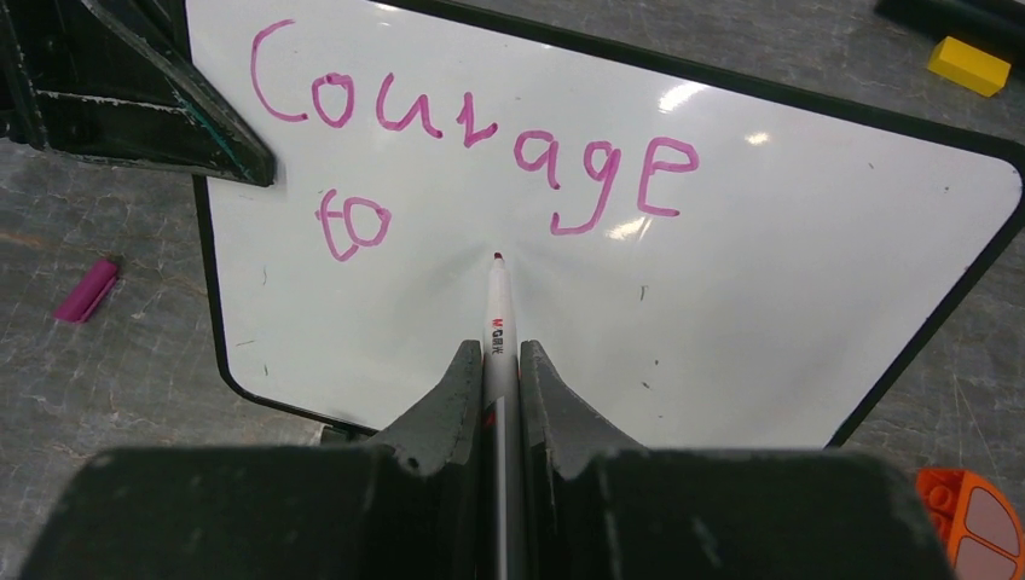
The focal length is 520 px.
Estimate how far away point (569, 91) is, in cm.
18.0
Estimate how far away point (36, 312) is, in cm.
30.8
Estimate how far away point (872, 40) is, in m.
0.407
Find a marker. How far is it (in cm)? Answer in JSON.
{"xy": [503, 555], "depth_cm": 8.0}
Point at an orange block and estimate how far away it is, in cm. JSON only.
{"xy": [973, 516], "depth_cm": 27.3}
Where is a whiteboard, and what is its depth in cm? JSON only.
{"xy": [741, 271], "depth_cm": 20.3}
